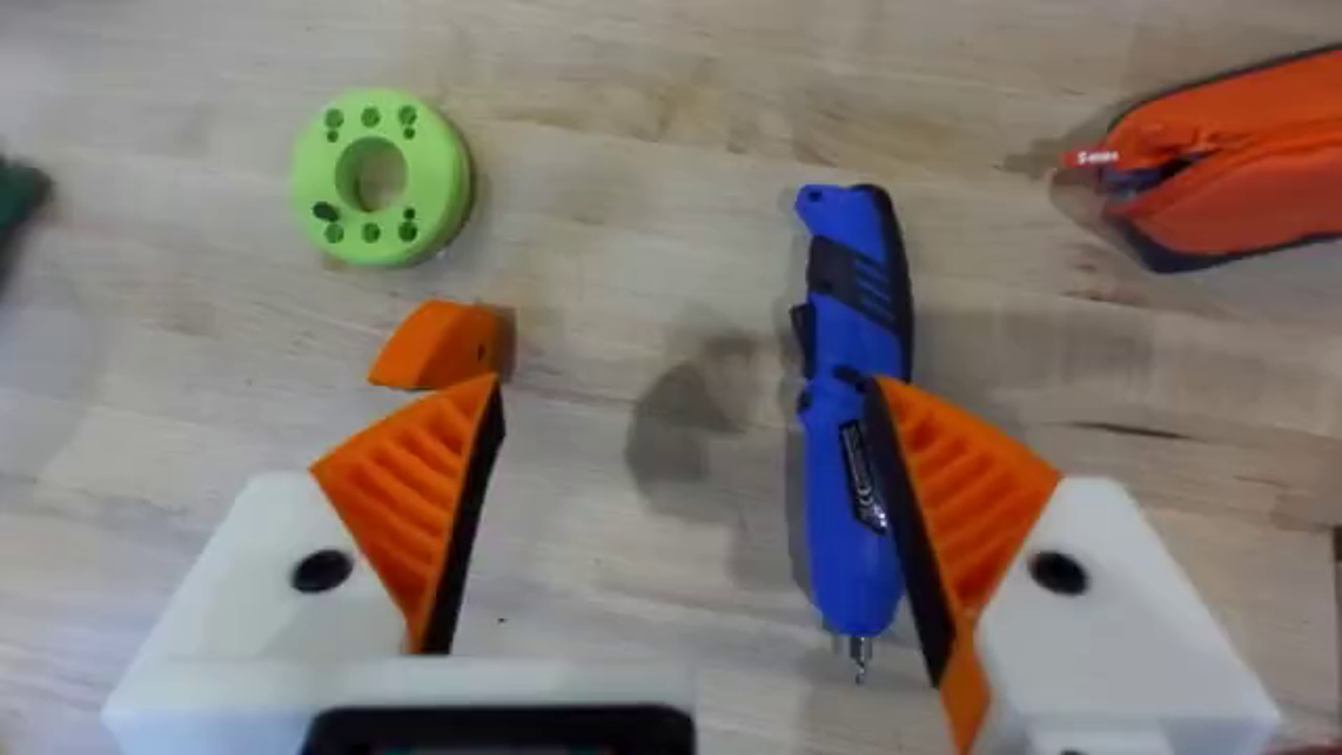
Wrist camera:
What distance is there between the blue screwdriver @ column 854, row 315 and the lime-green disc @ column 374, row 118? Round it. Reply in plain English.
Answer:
The lime-green disc @ column 374, row 118 lies at a distance from the blue screwdriver @ column 854, row 315 of about 26 centimeters.
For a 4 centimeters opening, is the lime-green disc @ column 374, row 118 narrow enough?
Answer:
No.
